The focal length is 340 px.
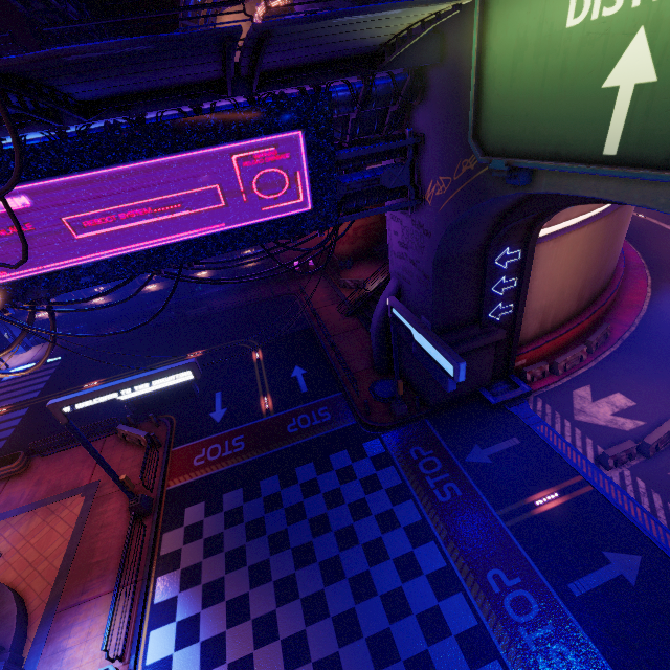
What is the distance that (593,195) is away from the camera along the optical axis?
7.13m

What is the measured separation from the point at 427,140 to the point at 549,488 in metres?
14.8

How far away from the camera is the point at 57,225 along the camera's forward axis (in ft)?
32.3

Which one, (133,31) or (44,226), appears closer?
(44,226)

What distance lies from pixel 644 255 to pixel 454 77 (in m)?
30.4

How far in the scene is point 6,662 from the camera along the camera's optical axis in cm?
1120

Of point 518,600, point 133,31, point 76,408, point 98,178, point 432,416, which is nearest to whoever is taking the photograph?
point 98,178

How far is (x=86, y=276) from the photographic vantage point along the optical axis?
1123cm

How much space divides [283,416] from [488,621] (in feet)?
42.8

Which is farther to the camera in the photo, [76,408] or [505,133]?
[76,408]

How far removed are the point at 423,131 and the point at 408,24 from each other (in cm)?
501

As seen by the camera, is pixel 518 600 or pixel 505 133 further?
pixel 518 600

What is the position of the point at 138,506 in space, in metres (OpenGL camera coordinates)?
(-9.13, -7.96, -15.58)

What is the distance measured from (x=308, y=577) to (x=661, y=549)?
12.7 m

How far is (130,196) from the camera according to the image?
32.5 ft

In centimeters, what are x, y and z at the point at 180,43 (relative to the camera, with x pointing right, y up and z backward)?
(-249, 471, -541)

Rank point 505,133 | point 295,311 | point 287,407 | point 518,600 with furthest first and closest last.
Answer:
1. point 295,311
2. point 287,407
3. point 518,600
4. point 505,133

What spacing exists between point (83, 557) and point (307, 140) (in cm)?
1926

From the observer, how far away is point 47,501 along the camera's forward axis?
685 inches

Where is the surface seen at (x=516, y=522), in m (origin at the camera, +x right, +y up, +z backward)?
(7.20, -7.45, -13.28)

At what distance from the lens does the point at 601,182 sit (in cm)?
690

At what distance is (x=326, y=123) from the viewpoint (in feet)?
33.5

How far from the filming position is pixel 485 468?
50.4 ft
